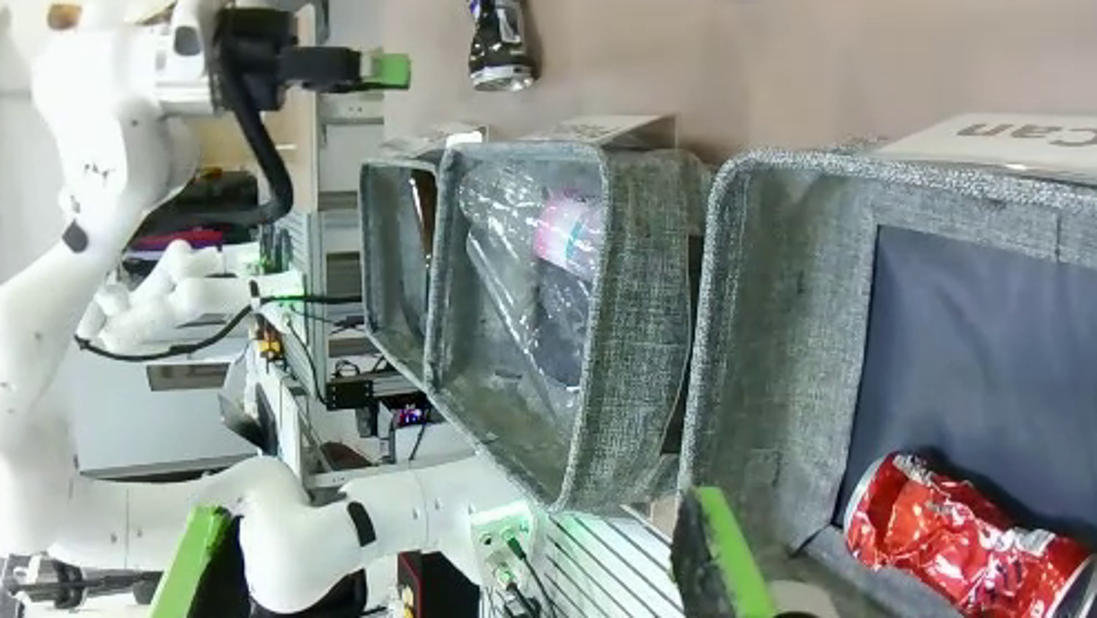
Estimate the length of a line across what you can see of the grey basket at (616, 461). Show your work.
True size: about 22.1 cm
Edge pixels: (546, 503), (576, 144)
Size in pixels = sqrt((576 - 546)^2 + (503 - 144)^2) = 360 px
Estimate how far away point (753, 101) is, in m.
0.43
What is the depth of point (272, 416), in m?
2.61
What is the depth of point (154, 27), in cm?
64.2
